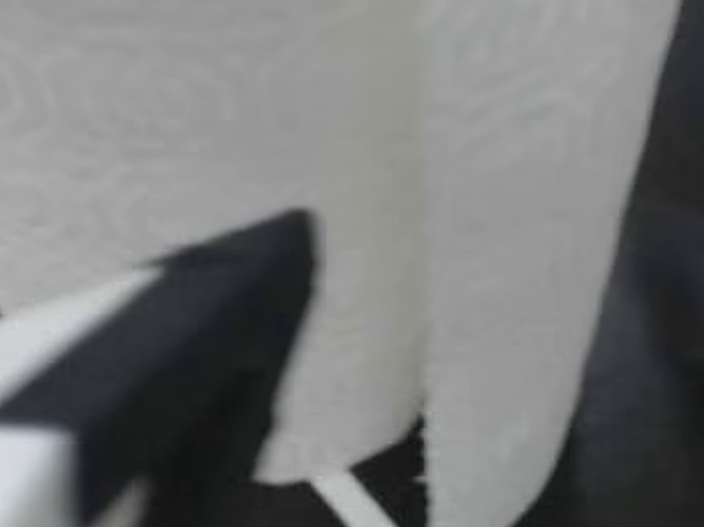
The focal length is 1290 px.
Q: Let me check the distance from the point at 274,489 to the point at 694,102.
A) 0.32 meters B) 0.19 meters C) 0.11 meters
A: B
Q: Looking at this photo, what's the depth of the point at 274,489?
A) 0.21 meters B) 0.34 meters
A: B
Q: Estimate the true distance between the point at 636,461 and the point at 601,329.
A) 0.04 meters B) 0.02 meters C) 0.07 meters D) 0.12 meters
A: A
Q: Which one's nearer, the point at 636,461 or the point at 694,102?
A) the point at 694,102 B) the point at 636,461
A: B
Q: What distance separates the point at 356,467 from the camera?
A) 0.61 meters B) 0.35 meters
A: B
